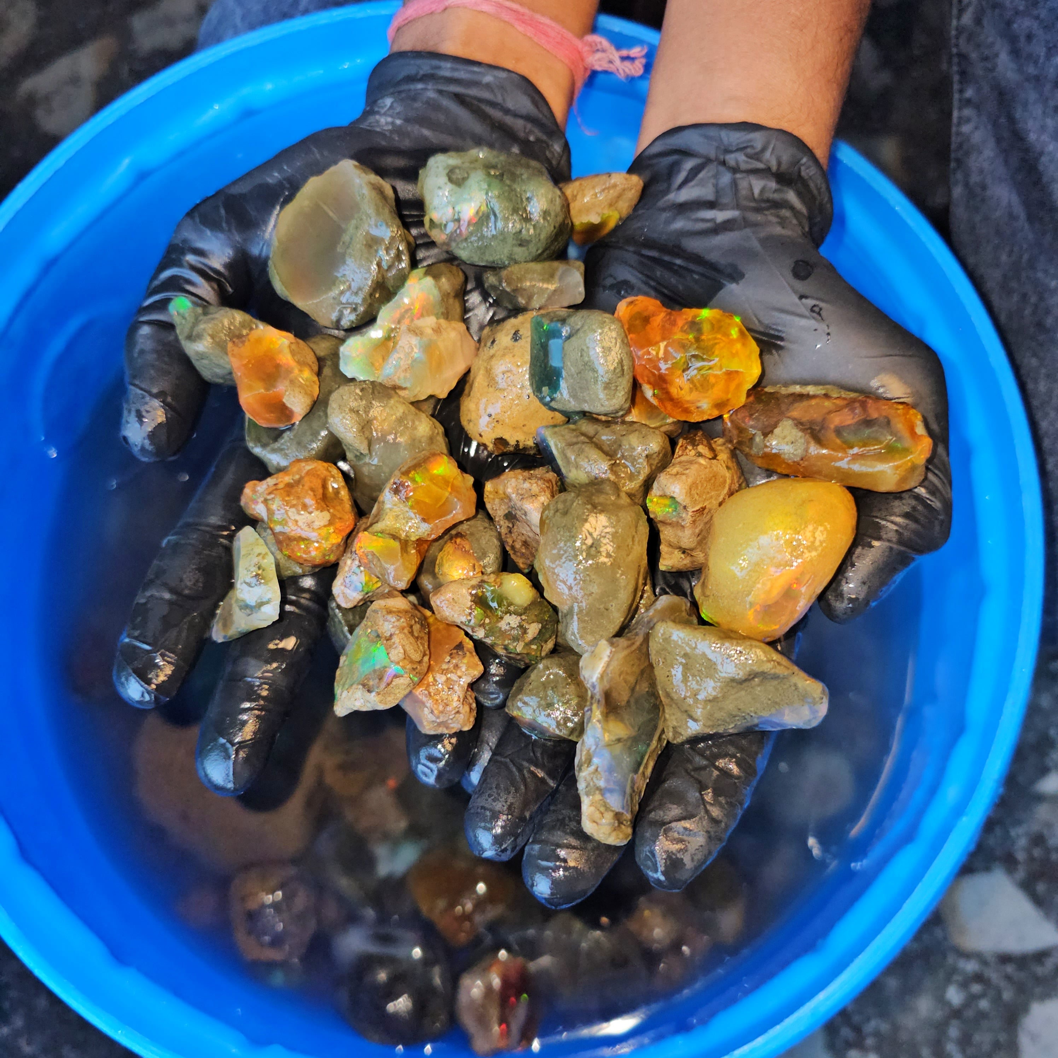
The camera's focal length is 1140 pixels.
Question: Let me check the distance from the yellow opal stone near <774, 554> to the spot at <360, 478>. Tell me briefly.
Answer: Looks like 11 cm.

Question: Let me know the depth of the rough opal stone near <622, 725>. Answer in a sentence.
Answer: I'd say 28 cm.

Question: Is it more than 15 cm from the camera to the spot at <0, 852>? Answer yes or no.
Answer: yes

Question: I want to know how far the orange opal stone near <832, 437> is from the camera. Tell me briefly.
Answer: 29 cm, roughly.

